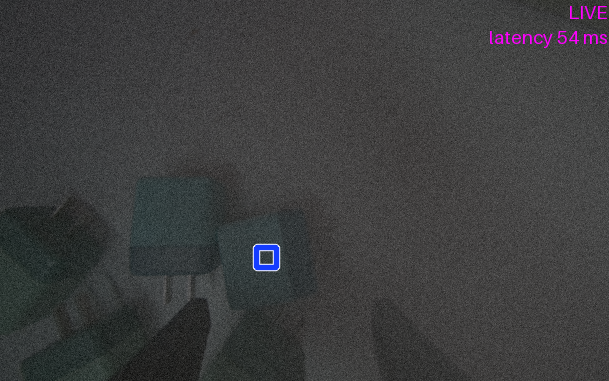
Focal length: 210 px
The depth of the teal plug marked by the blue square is 0.101 m.
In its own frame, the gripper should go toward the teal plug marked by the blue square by 0.015 m left and 0.016 m up.
